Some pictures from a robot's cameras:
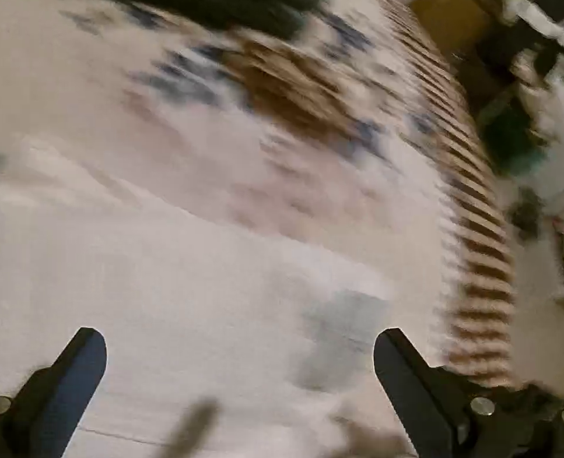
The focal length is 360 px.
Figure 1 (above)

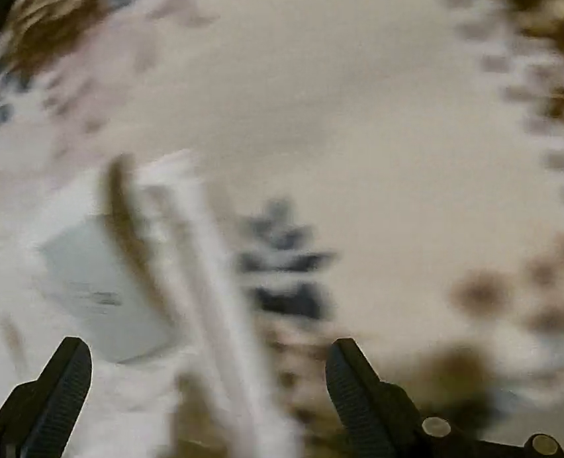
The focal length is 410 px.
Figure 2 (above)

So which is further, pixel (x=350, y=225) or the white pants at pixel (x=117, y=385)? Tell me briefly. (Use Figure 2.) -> I'd go with the white pants at pixel (x=117, y=385).
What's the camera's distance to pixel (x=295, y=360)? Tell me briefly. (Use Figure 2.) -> 21.2 centimeters from the camera.
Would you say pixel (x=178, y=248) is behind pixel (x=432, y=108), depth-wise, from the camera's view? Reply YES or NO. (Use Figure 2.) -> YES.
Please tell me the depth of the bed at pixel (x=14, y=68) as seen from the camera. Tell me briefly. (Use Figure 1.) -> It's 24.0 centimeters away.
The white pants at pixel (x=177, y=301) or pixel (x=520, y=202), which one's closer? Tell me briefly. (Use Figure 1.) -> That's the white pants at pixel (x=177, y=301).
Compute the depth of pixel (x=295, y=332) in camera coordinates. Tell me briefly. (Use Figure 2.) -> Estimated at 21.4 centimeters.
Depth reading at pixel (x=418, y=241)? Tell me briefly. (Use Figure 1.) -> Close to 41.9 centimeters.
